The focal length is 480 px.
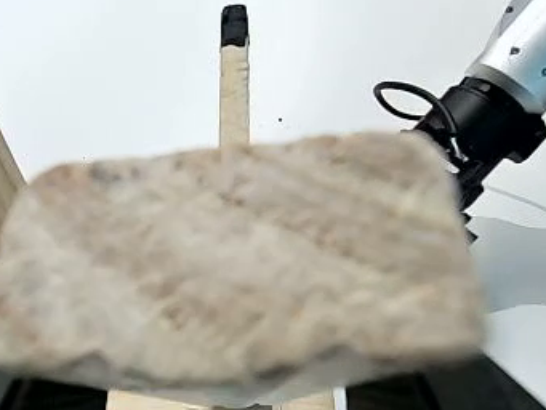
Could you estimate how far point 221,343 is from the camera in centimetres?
5.3

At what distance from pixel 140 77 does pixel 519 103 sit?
324mm

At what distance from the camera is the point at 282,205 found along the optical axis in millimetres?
61

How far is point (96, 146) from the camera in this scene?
0.395 metres

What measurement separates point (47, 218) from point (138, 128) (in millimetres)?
371

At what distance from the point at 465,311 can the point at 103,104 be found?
429 mm

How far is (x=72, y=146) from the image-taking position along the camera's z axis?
392mm

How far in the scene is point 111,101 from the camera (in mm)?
437

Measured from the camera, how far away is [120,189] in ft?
0.201

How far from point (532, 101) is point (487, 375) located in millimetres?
256

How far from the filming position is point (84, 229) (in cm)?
5.9

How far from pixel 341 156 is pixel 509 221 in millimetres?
345

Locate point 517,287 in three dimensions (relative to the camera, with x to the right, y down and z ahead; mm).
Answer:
(157, 54, 331)

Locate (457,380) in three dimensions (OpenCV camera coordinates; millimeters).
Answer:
(23, 23, 64)

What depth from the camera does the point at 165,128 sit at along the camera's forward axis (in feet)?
1.363

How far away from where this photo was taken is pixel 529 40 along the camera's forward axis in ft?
0.930

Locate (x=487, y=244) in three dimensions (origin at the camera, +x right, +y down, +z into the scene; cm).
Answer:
(14.7, 2.8, 35.5)

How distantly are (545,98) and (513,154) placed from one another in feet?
0.108
